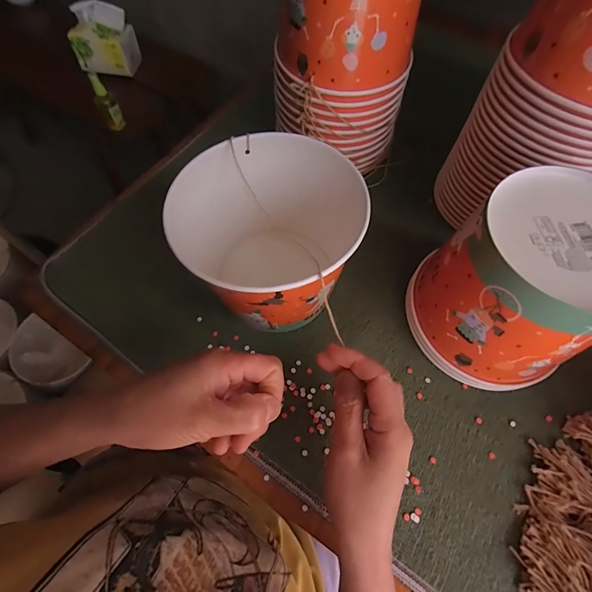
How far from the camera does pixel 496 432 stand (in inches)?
12.91

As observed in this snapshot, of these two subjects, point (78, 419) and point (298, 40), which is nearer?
point (78, 419)

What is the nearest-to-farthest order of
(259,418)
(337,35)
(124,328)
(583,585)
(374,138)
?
(259,418) < (583,585) < (337,35) < (374,138) < (124,328)

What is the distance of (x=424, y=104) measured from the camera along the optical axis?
0.780 metres

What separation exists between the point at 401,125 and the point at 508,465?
775mm

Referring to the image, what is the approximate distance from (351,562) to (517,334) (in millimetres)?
201

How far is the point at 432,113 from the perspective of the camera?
2.558ft

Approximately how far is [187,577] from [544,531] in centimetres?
28.9

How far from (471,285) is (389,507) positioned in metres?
0.174

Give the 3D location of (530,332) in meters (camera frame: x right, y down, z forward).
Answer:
(0.177, 0.028, 0.255)

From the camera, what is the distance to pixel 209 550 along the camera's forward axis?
27.3cm

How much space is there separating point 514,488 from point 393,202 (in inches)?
13.64

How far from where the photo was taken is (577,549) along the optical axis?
27.1cm

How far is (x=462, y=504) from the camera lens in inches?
11.88

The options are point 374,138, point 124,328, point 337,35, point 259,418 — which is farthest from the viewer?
point 124,328

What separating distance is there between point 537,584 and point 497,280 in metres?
0.245

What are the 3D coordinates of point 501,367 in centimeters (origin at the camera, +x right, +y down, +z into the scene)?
(18.3, 6.4, 30.1)

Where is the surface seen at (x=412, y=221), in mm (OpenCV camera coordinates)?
(159, -102, 462)

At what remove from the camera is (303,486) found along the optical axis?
12.16 inches

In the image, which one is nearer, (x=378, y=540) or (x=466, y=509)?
(x=378, y=540)

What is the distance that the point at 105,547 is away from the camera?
0.694ft

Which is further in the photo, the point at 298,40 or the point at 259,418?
the point at 298,40

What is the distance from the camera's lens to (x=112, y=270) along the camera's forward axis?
49.6cm
